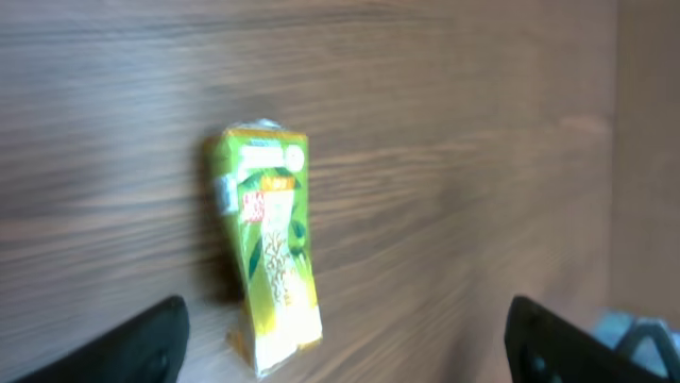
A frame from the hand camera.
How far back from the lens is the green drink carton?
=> about 0.191 m
